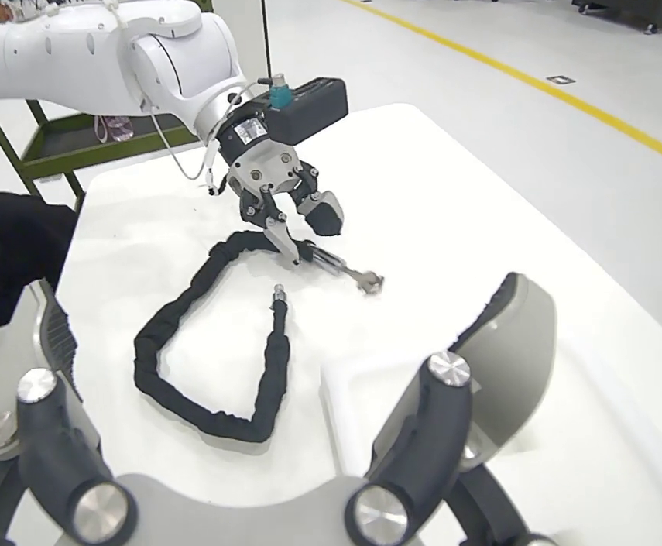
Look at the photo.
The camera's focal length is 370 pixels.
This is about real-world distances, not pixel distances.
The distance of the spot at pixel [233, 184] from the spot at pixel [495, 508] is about 34.9 cm.
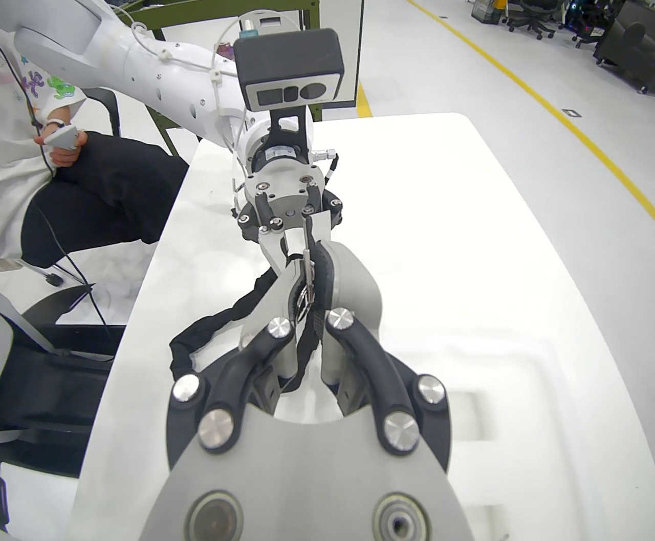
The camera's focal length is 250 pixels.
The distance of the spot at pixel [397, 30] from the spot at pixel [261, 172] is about 326.0 cm.
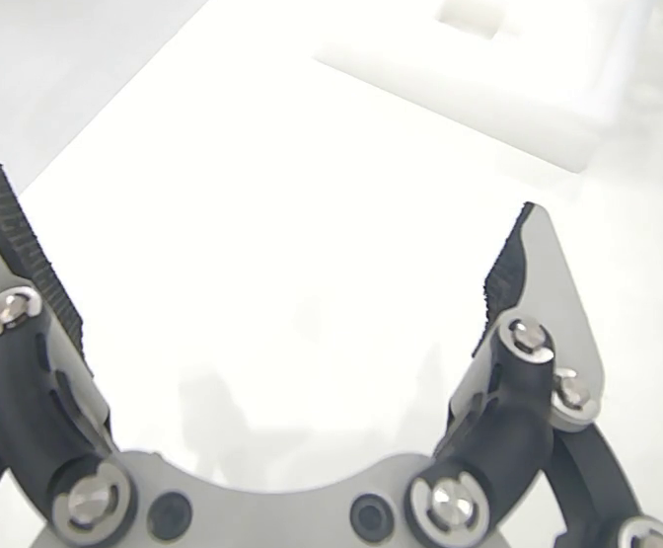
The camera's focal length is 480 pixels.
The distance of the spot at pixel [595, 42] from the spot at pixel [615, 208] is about 11.0 cm.
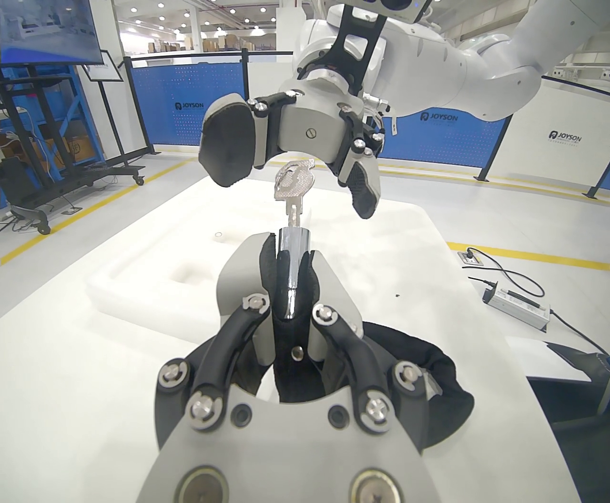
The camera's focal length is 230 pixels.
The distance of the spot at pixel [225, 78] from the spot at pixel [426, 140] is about 244.8 cm.
